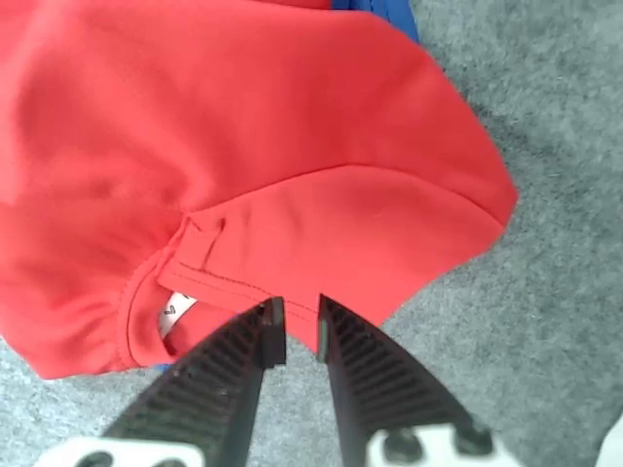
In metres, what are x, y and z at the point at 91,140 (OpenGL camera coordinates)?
(-0.050, 0.022, -0.101)

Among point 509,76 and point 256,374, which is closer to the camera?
point 256,374

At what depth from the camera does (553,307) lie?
0.673ft

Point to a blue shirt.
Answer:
[375,11]

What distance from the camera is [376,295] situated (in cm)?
19.3

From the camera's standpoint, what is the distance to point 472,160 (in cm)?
16.8

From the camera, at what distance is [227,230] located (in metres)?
0.140

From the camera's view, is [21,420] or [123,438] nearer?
[123,438]

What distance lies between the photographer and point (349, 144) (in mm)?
150

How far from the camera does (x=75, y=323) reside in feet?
0.521

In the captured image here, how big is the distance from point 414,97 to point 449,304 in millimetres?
99

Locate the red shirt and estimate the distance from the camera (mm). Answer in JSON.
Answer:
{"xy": [243, 145], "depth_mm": 121}

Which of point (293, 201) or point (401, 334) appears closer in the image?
point (293, 201)

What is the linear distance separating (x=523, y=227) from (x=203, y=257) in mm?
138

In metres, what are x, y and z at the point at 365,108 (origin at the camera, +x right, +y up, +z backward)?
(0.018, 0.042, -0.144)

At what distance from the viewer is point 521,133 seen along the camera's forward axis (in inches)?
7.14

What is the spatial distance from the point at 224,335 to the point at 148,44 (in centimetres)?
7.0

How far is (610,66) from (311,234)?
13.8cm

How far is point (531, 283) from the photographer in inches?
7.94
